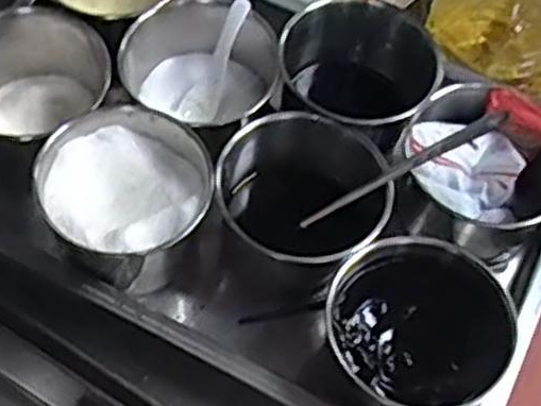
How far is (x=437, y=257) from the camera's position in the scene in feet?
2.437

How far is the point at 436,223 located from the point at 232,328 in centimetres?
21.2

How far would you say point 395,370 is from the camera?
2.363 ft

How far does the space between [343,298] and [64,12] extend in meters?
0.371

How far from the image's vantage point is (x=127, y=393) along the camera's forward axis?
0.741 m

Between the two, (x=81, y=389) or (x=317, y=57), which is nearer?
(x=81, y=389)

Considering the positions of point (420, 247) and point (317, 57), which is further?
point (317, 57)

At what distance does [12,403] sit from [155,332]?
0.166 m

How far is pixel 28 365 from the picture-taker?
2.474 feet

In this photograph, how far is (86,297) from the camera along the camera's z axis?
0.728 meters

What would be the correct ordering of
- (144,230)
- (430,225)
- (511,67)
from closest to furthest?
1. (144,230)
2. (430,225)
3. (511,67)

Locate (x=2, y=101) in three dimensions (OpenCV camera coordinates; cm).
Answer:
(-27.3, -10.3, 85.1)

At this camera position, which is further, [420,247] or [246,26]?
[246,26]

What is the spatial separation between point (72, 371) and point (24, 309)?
0.236ft

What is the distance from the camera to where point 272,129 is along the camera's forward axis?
30.74 inches

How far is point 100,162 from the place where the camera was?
30.23 inches

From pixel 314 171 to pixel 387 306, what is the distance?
0.158 metres

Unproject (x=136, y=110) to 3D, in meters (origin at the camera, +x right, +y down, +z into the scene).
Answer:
(-0.121, -0.084, 0.759)

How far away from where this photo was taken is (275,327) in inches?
32.25

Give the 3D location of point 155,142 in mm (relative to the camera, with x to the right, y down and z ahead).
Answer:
(-107, -56, 784)

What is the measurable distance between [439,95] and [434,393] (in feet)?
0.917

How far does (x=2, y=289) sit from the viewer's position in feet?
2.484

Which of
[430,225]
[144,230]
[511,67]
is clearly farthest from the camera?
[511,67]
